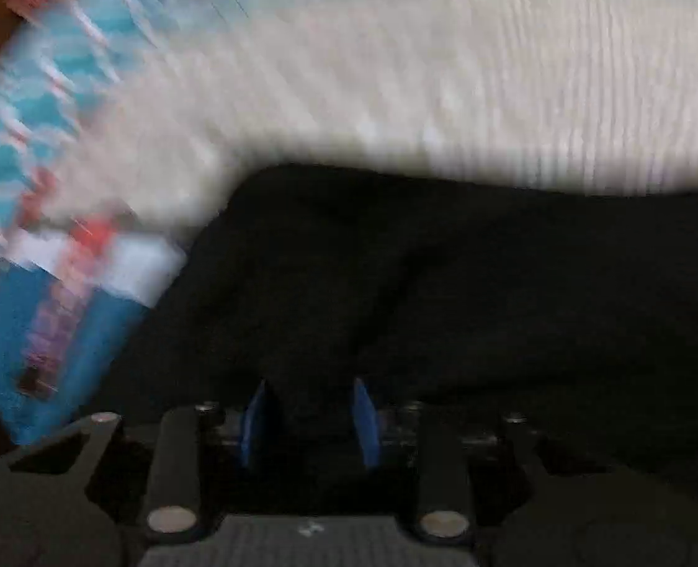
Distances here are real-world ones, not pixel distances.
How far from point (469,105) is point (349,52)? A rough figure will do.
5 inches
how much further is point (148,8) than point (349,52) from the cam
A rough figure will do.
11 inches
depth of point (545,208)
A rough figure will do.
6 inches
Work out how far point (469,105) is from the camera's viewpoint. A rough figure will do.
9 inches
